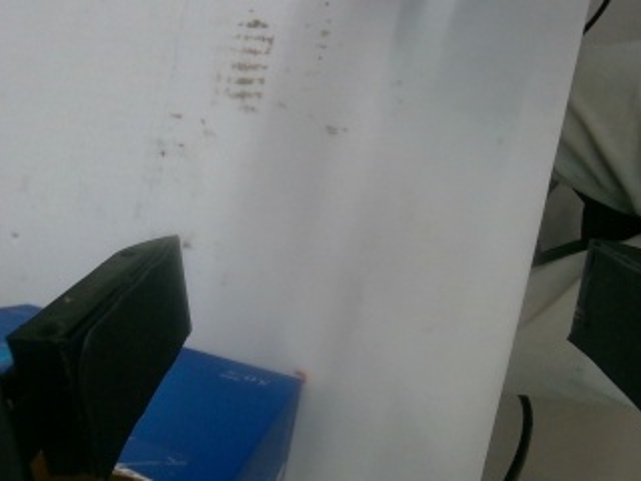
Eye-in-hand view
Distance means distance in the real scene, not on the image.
(1) Let me check the distance from the spot at pixel column 327, row 55 to the spot at pixel column 65, row 325. Round it. Reply in plain English.
Solution: About 12 inches, straight-line.
(2) Please give distance of the spot at pixel column 609, row 397 from the spot at pixel column 113, row 267. Round it. Reply in plain English.
Solution: The distance is about 19 inches.
(3) What's the camera's distance to the spot at pixel column 113, row 267? Round it. Reply in plain English.
Solution: I'd estimate 3 inches.
(4) is the spot at pixel column 639, row 365 further away than 2 inches from cam
Return a boolean.
Solution: True
(5) From the viewpoint of this shot, is the spot at pixel column 401, row 335 under 20 inches away? Return a boolean.
Solution: True
(6) In this picture, how far from the camera is the spot at pixel column 63, row 123? Round it. Reply in plain English.
Solution: 14 inches, roughly.
